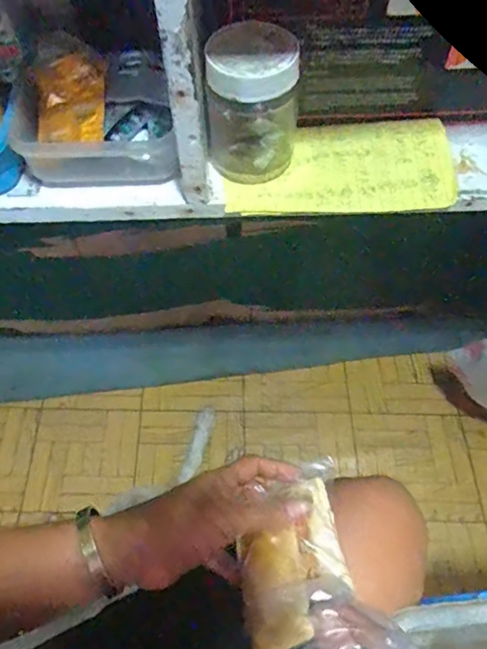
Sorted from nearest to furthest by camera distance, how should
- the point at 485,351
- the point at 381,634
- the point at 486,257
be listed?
the point at 381,634
the point at 485,351
the point at 486,257

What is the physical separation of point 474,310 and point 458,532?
1.434 ft

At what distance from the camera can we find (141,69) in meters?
0.437

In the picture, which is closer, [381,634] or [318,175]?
[381,634]

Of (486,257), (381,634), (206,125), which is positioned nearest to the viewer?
(381,634)

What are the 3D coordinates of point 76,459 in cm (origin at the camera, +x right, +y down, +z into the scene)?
(-32.9, 26.6, 96.4)

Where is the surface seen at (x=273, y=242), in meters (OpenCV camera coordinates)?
(0.062, -0.174, 1.034)

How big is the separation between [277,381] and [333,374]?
12.0 centimetres

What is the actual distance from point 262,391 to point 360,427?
210 millimetres

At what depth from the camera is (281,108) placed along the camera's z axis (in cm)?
37.6

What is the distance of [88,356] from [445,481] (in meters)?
0.786

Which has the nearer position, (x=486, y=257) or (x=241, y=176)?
(x=241, y=176)

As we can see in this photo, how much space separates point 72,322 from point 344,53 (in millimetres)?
832

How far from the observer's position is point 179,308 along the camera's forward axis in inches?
42.45

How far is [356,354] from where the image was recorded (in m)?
1.101

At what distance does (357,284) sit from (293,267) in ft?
0.475

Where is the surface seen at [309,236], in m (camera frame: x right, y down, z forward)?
(0.141, -0.186, 1.036)

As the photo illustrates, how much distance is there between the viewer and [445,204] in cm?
41.3

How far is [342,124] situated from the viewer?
46.4 centimetres

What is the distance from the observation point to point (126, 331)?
1.089 metres

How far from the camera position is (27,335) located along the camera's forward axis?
1.059 metres

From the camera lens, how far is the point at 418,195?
41.7 cm
